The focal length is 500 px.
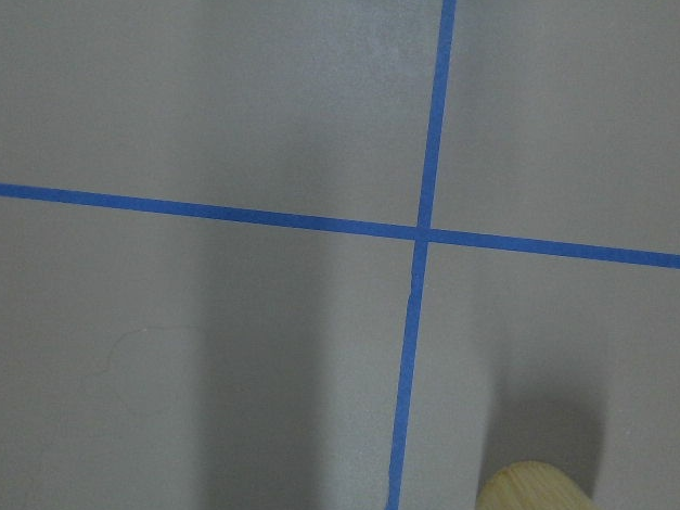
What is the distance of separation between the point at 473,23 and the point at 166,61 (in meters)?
0.233

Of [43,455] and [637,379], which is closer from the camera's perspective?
[637,379]

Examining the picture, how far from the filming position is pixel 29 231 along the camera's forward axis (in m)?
0.389

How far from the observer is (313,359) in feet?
1.236

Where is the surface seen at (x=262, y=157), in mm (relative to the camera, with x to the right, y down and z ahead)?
(-58, -73, 379)

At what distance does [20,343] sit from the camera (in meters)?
0.390

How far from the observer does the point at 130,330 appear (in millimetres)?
385

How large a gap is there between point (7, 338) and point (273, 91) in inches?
11.12

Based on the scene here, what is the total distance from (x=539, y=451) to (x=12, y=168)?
455 millimetres

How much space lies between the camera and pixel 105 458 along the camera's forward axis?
15.20 inches

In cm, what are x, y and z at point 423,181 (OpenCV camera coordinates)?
(6.2, -5.4, 37.2)

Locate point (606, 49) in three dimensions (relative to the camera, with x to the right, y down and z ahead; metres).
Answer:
(0.194, -0.150, 0.364)

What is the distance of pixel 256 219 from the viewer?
37.9 centimetres

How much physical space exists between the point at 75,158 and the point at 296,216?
178 mm

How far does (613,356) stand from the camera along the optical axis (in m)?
0.364

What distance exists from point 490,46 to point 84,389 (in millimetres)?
402

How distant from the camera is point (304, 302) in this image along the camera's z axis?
377 mm

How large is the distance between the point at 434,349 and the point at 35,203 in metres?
0.327

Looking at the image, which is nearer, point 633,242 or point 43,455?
point 633,242

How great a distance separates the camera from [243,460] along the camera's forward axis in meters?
0.380
